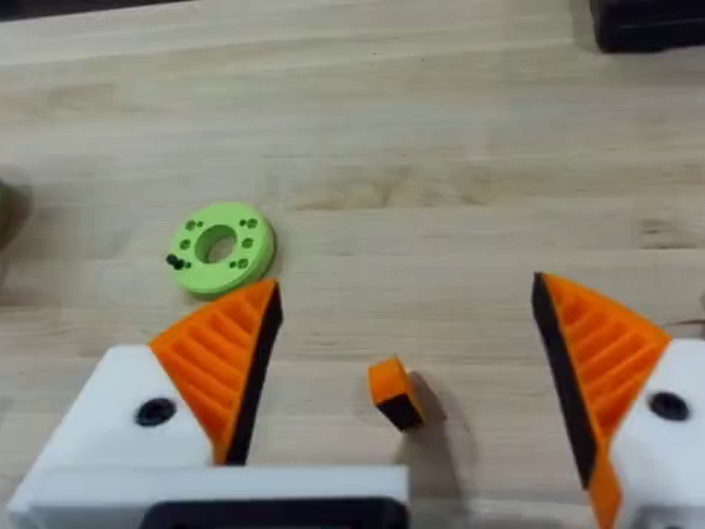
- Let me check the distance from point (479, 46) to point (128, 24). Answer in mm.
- I'd say 437 millimetres.
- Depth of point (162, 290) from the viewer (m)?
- I'd estimate 0.480 metres.
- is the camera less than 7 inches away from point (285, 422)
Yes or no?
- No
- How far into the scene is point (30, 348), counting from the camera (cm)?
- 48.4 centimetres or so.
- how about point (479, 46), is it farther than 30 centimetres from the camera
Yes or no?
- Yes
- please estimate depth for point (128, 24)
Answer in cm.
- Roughly 68.0 centimetres.
